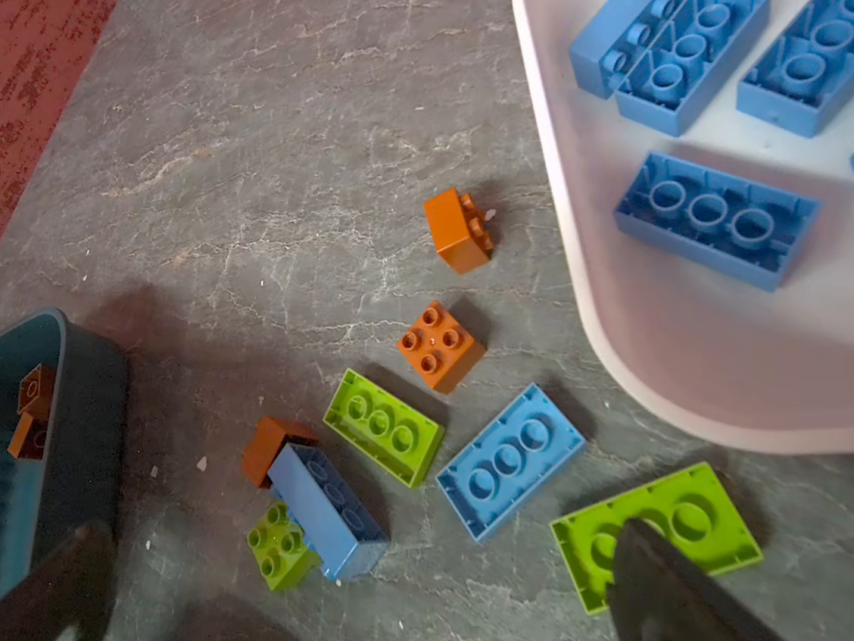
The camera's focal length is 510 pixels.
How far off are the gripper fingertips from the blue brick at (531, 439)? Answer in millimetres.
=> 161 millimetres.
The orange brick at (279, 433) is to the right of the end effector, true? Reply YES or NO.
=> NO.
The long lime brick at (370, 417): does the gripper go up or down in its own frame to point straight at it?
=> Down.
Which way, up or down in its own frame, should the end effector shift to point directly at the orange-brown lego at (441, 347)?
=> Down.
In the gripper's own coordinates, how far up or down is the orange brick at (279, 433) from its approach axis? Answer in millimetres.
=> Down by 116 millimetres.
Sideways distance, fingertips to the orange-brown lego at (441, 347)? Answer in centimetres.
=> Right by 4.7 centimetres.
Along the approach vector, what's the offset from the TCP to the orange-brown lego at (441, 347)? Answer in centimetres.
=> 15.0 centimetres.
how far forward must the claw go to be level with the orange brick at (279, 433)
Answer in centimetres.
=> 14.9 centimetres.
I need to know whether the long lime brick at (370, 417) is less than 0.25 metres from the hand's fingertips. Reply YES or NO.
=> YES.
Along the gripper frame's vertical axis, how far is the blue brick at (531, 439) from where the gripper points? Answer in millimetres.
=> Down by 83 millimetres.
